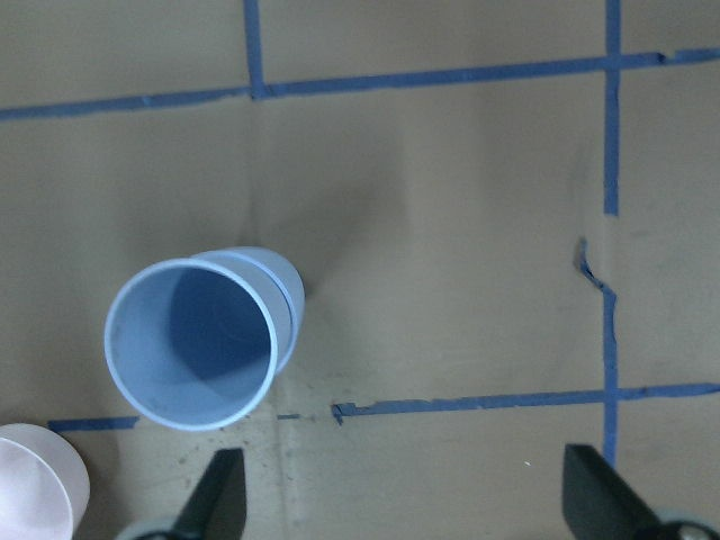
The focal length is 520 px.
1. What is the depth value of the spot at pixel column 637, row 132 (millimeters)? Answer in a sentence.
The spot at pixel column 637, row 132 appears at a camera distance of 353 millimeters.
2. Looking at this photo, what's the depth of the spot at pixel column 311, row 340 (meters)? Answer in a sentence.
The estimated depth of the spot at pixel column 311, row 340 from the camera is 0.385 meters.
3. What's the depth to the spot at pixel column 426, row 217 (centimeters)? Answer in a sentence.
Relative to the camera, the spot at pixel column 426, row 217 sits at a depth of 36.7 centimeters.
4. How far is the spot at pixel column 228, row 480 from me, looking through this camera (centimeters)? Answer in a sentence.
The camera sees the spot at pixel column 228, row 480 at a depth of 12.9 centimeters.
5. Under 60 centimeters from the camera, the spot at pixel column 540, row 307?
yes
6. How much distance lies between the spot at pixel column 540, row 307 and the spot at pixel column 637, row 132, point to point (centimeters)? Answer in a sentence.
The real-world distance between the spot at pixel column 540, row 307 and the spot at pixel column 637, row 132 is approximately 13.7 centimeters.
